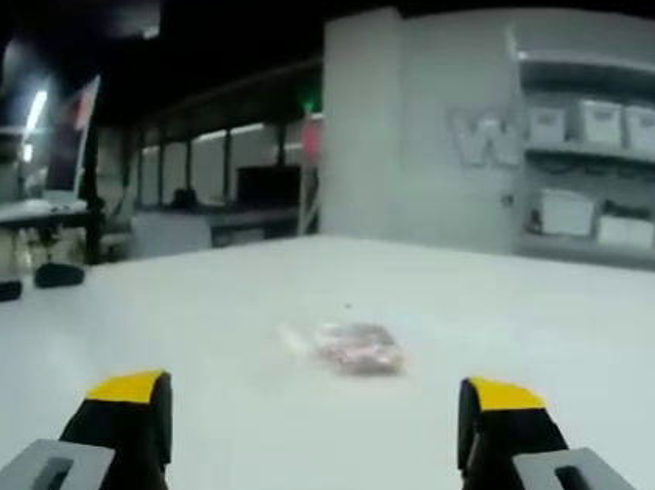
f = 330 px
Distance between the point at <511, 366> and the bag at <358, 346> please About 154 millimetres
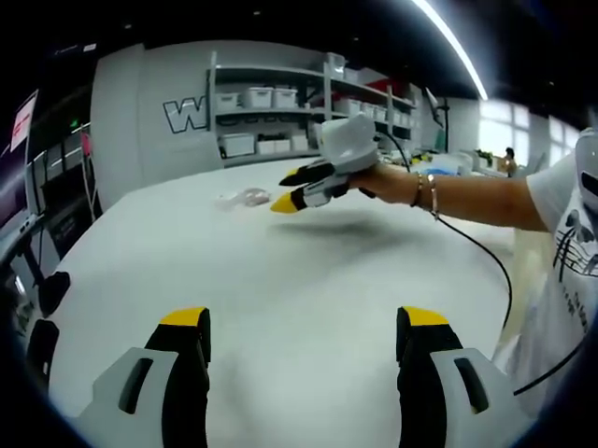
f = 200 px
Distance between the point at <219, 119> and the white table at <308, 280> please About 2688 millimetres
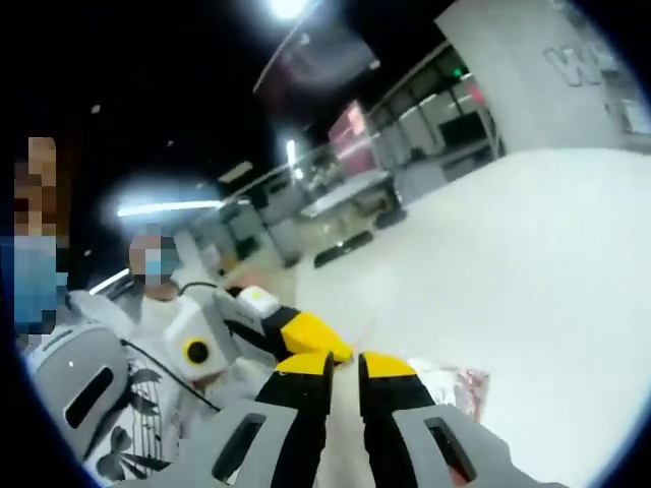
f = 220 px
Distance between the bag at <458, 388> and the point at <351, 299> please About 224 millimetres
